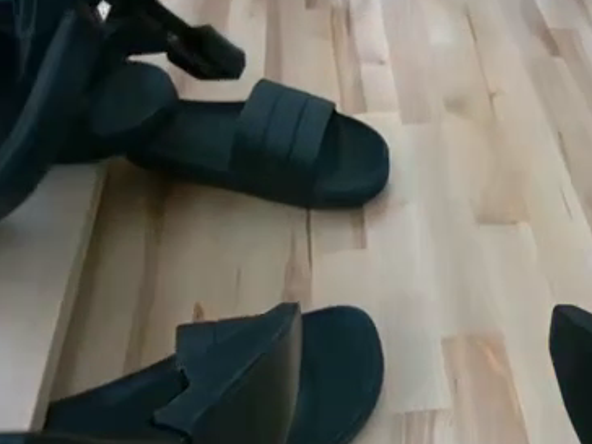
Which is nearer to the camera, would you say: the spot at pixel column 397, row 376 or the spot at pixel column 587, row 360?
(A) the spot at pixel column 397, row 376
(B) the spot at pixel column 587, row 360

(B)

Please give distance of the spot at pixel column 222, row 103 from the spot at pixel column 26, row 410.
(A) 84 cm
(B) 48 cm
(C) 27 cm
(D) 146 cm

(C)

What distance is there between the spot at pixel column 38, row 46 and the spot at pixel column 521, row 226?
(A) 282 cm
(B) 70 cm
(C) 35 cm
(D) 140 cm

(C)

The spot at pixel column 26, row 410 or the spot at pixel column 521, row 226, which one's closer?
(A) the spot at pixel column 26, row 410
(B) the spot at pixel column 521, row 226

(A)

Compare the depth of the spot at pixel column 222, row 103 and the spot at pixel column 199, row 4. Which is farther?
(A) the spot at pixel column 222, row 103
(B) the spot at pixel column 199, row 4

(B)

